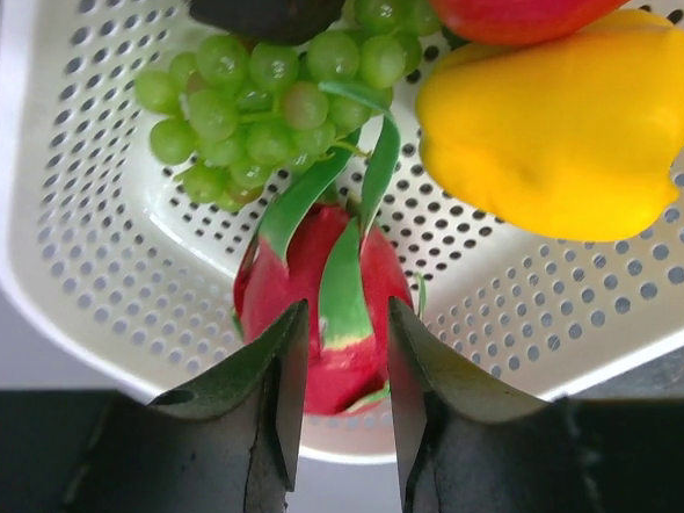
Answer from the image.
Counting only the direction the gripper points, the white perforated basket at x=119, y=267 is ahead of the jaw tips by 0.074 m.
Looking through the camera, the yellow pepper is about 0.140 m away.
The left-right offset of the white perforated basket with respect to the end effector is 0.129 m to the left.
